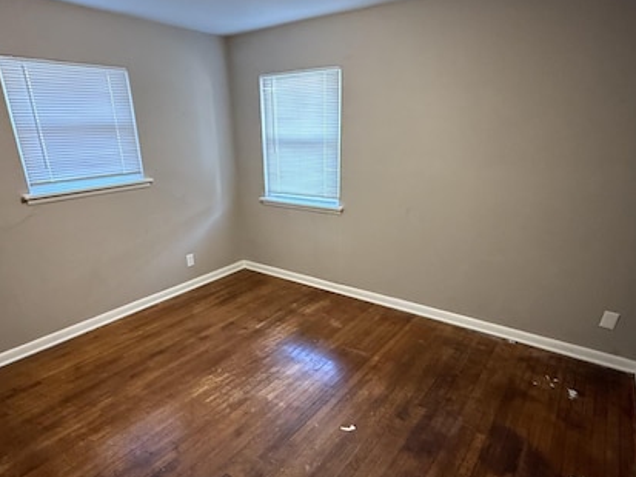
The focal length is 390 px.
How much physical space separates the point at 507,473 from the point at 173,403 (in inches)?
69.3

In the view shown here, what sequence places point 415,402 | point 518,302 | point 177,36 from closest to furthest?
point 415,402
point 518,302
point 177,36

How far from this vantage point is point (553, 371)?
2493mm

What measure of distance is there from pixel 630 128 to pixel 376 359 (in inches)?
78.3

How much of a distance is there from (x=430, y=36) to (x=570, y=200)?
142 cm

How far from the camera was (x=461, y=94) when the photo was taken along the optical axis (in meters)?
2.75

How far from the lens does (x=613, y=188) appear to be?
237cm

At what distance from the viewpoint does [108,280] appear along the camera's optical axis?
10.2 ft

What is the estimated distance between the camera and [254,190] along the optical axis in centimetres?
405

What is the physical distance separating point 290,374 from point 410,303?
132 centimetres

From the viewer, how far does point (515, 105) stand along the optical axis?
102 inches

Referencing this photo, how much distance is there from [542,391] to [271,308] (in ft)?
6.78

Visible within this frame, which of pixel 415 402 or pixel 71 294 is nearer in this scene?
pixel 415 402

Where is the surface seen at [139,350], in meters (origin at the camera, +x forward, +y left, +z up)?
(2.72, 1.28, -0.81)

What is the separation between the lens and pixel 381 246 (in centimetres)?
335

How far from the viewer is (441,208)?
2.99 metres

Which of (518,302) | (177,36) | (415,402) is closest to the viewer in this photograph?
(415,402)

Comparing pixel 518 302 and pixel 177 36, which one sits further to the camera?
pixel 177 36

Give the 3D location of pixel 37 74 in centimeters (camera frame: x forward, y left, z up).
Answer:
(258, 183, 105)

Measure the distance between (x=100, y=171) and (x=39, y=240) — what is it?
0.68m

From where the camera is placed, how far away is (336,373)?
2.47 metres

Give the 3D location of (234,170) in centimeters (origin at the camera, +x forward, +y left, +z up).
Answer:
(408, 87, 68)
